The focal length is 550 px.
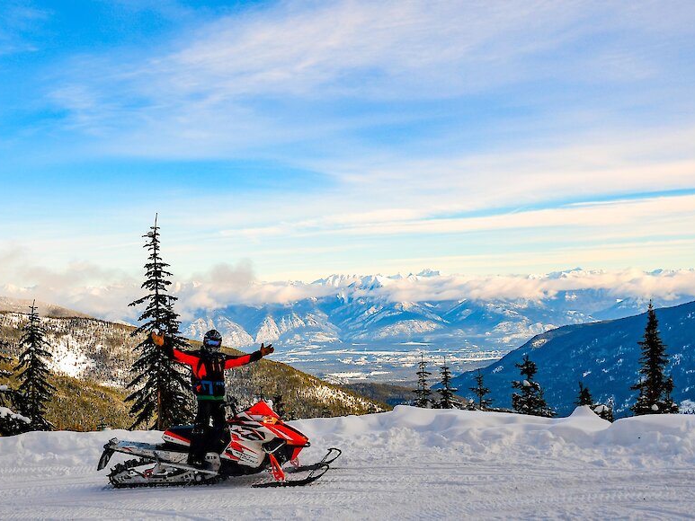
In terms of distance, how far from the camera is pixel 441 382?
4461 centimetres

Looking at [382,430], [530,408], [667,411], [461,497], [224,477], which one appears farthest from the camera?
[530,408]

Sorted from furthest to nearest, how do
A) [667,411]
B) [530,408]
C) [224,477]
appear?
[530,408], [667,411], [224,477]

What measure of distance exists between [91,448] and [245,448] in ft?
19.5

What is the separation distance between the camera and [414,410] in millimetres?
15614

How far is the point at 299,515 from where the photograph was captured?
8280 millimetres

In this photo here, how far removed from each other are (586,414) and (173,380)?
2206 cm

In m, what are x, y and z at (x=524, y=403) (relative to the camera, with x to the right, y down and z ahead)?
(14.15, 11.47, 43.86)

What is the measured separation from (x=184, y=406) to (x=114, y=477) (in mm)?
20860

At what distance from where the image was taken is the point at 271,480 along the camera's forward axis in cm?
1077

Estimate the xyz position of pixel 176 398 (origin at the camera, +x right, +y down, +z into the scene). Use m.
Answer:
(-9.36, 7.58, 30.11)

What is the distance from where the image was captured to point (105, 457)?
11.0 meters

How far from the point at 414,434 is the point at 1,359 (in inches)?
940

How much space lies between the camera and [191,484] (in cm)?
1057

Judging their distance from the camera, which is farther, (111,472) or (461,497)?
(111,472)

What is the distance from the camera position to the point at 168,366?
29991 millimetres

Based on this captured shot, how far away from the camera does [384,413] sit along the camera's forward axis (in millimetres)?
16232

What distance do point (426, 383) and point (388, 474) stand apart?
121 feet

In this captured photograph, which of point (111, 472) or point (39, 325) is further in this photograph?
point (39, 325)

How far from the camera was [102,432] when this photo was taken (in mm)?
15582

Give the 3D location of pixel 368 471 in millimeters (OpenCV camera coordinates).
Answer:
(415, 4223, 10990)

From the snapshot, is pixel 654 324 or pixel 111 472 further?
pixel 654 324

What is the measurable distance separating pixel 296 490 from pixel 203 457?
2.04 m
